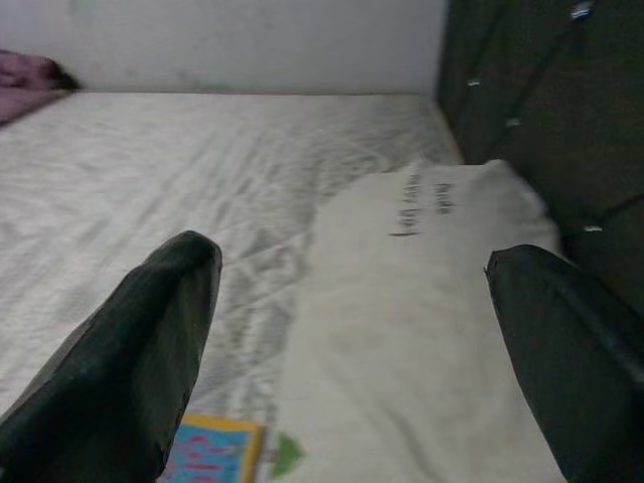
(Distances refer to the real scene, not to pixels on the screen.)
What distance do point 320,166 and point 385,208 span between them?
0.464 metres

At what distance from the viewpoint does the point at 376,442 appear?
11.86 inches

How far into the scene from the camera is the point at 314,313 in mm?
436

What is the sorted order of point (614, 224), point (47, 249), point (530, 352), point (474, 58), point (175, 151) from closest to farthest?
1. point (530, 352)
2. point (614, 224)
3. point (47, 249)
4. point (474, 58)
5. point (175, 151)

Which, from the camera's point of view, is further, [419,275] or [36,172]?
[36,172]

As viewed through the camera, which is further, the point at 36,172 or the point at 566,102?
the point at 36,172

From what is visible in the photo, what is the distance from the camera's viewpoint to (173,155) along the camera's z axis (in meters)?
1.022

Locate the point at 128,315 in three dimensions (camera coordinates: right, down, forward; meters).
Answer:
(-0.030, 0.012, 0.063)

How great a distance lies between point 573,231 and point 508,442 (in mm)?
301

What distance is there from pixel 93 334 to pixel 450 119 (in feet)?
3.730

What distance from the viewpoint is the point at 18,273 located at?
0.679 metres

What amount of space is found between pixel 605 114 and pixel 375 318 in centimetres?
32.0

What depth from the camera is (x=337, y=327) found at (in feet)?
1.302

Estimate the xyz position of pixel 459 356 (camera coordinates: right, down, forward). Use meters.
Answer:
(0.108, 0.096, 0.326)

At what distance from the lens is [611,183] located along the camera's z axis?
410 millimetres

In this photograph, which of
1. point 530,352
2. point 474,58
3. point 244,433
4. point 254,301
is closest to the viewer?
point 530,352

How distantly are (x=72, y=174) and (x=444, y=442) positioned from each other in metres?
0.997

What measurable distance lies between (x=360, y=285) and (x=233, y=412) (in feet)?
0.712

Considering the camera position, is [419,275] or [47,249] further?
[47,249]

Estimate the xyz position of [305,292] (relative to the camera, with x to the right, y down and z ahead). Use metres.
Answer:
(-0.022, 0.065, 0.485)

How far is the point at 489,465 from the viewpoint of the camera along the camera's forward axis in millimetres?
259

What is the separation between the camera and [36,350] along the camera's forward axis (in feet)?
1.803

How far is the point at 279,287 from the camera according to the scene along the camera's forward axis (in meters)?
0.641
